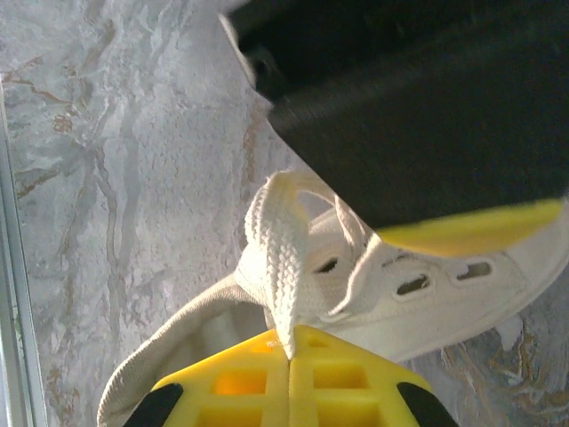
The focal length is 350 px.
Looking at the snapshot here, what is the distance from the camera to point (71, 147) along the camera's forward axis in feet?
0.972

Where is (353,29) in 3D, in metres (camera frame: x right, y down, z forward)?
(0.012, -0.034, 0.063)

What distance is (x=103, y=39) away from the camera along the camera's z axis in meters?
0.330

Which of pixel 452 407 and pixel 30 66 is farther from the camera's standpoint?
pixel 30 66

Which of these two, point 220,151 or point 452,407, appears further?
point 220,151

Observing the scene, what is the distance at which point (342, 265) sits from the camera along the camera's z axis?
0.151 meters

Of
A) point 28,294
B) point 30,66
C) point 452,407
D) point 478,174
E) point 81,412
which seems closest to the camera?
point 478,174

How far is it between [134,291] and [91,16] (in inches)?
11.21

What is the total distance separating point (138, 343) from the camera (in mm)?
234

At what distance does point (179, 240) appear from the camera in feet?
0.826

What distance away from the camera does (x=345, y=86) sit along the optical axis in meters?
0.064

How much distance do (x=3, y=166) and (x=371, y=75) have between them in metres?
0.360

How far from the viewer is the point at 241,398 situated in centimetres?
6.0

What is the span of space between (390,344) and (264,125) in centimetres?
18.2

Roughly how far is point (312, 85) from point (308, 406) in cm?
5.8

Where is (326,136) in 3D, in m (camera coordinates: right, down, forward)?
(0.008, -0.015, 0.068)

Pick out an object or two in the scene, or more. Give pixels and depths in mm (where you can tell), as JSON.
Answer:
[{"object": "eyelets", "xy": [413, 285], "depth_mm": 158}, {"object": "flat woven lace", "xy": [281, 258]}]

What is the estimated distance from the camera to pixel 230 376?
0.072 m
